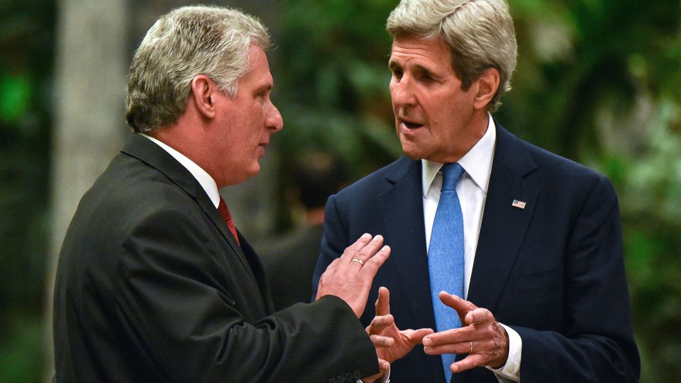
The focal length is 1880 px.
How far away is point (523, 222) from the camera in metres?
5.91

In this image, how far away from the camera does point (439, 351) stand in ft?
17.4

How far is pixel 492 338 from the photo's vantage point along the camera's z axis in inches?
212

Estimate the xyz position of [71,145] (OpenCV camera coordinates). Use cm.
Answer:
(-182, -31, 1270)

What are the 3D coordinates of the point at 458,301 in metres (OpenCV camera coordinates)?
(0.33, 0.31, 5.27)

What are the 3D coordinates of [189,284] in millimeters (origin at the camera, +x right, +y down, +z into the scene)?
(-398, 245, 4965)

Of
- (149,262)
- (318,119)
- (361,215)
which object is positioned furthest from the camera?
(318,119)

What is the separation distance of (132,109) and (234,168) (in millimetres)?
369

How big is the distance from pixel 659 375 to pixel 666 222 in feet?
4.54

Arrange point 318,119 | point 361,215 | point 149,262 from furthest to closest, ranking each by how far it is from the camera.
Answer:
1. point 318,119
2. point 361,215
3. point 149,262

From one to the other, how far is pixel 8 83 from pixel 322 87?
3.08 metres

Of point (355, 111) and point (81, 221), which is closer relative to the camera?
point (81, 221)

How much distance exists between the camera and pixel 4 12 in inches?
746

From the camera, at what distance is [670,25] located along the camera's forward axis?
50.2 feet

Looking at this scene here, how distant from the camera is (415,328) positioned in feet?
19.3

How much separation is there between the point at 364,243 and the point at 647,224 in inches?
415

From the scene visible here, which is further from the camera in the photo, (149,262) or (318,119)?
(318,119)

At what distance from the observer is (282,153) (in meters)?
17.6

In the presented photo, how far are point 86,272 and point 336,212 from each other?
4.80 feet

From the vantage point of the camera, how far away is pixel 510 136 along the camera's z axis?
6.27 meters

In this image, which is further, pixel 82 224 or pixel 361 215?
pixel 361 215

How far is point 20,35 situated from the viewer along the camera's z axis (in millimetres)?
18922

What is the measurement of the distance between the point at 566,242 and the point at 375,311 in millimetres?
629
